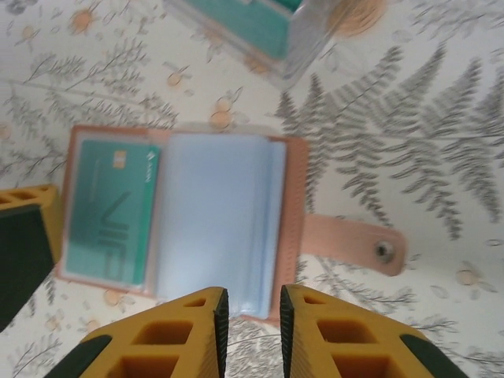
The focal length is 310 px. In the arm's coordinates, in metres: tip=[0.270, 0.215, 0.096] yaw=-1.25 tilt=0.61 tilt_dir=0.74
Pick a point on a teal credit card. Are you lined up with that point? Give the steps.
Teal credit card: pixel (111, 216)
Going straight down, the gripper lands at: (294, 263)
Offset right in the image ≈ -0.113 m
Offset up in the image ≈ 0.026 m
Image right, in the arm's axes = (cos(yaw), sin(yaw)) = (cos(-1.25), sin(-1.25)) = (0.315, -0.949)
Image up, in the arm's axes = (-sin(yaw), cos(yaw)) = (0.949, 0.315)
Move = offset right × image right + offset up × image up = -0.113 × (0.315, -0.949) + 0.026 × (0.949, 0.315) = (-0.011, 0.115) m
Goal = tip + move = (0.270, 0.215) + (-0.011, 0.115) = (0.259, 0.330) m
Distance to move = √((-0.011)² + 0.115²) = 0.116 m
Lined up (within 0.02 m)? 0.116 ≥ 0.02, so no
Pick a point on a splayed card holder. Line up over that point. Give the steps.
Splayed card holder: pixel (217, 218)
Going straight down, the gripper lands at: (294, 263)
Offset right in the image ≈ -0.045 m
Offset up in the image ≈ 0.024 m
Image right, in the arm's axes = (cos(yaw), sin(yaw)) = (cos(-1.25), sin(-1.25)) = (0.315, -0.949)
Image up, in the arm's axes = (-sin(yaw), cos(yaw)) = (0.949, 0.315)
Move = offset right × image right + offset up × image up = -0.045 × (0.315, -0.949) + 0.024 × (0.949, 0.315) = (0.009, 0.050) m
Goal = tip + move = (0.270, 0.215) + (0.009, 0.050) = (0.279, 0.265) m
Distance to move = √(0.009² + 0.050²) = 0.051 m
Lined up before moving (within 0.02 m)? 0.051 ≥ 0.02, so no
